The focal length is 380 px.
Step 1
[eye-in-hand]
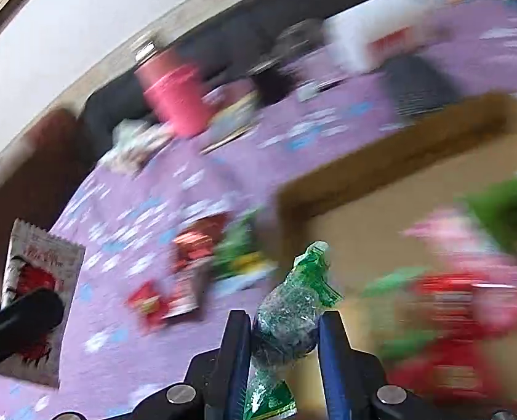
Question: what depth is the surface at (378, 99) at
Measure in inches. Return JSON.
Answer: {"estimate_in": 15.5}

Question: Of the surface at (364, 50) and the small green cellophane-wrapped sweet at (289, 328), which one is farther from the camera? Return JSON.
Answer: {"estimate": "surface at (364, 50)"}

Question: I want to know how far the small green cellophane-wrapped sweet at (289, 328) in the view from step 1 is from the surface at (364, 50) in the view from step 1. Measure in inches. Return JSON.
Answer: {"estimate_in": 15.7}

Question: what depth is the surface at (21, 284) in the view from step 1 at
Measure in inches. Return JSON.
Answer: {"estimate_in": 5.6}

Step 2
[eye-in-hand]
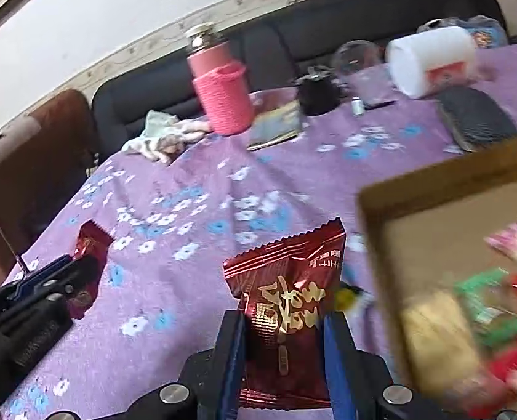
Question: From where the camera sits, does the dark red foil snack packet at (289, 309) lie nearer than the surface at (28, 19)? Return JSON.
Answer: {"estimate": true}

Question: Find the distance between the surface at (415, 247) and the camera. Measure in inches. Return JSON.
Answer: {"estimate_in": 10.5}

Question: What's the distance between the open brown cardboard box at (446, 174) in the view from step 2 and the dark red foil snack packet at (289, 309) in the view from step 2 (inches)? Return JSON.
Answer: {"estimate_in": 8.6}

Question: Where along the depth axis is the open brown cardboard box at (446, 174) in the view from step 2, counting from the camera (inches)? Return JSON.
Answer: {"estimate_in": 11.0}

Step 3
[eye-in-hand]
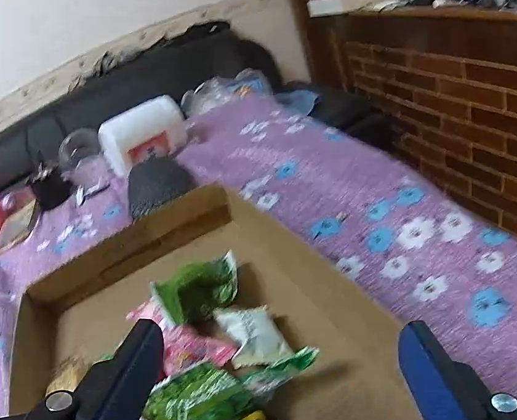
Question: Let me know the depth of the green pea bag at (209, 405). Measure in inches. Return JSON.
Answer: {"estimate_in": 5.9}

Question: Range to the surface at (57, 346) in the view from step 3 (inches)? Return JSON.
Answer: {"estimate_in": 10.3}

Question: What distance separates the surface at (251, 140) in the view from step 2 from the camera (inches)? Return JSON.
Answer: {"estimate_in": 21.5}

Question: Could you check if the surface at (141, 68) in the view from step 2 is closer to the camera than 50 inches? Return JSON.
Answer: {"estimate": false}

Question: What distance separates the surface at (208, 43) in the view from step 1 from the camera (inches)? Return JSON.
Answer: {"estimate_in": 56.6}

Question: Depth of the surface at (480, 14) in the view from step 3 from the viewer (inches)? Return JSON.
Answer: {"estimate_in": 24.1}

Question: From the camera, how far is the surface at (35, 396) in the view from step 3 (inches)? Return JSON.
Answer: {"estimate_in": 7.9}

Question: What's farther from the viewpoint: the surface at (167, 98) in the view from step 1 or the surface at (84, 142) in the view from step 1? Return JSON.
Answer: {"estimate": "surface at (84, 142) in the view from step 1"}

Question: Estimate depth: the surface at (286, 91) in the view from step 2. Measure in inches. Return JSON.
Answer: {"estimate_in": 25.4}

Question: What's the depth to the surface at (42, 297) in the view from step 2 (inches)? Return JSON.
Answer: {"estimate_in": 7.0}

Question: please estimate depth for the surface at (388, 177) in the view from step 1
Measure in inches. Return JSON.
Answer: {"estimate_in": 11.0}

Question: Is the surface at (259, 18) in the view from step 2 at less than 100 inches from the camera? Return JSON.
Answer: {"estimate": true}

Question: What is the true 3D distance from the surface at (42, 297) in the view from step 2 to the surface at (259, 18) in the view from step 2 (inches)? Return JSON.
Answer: {"estimate_in": 61.7}

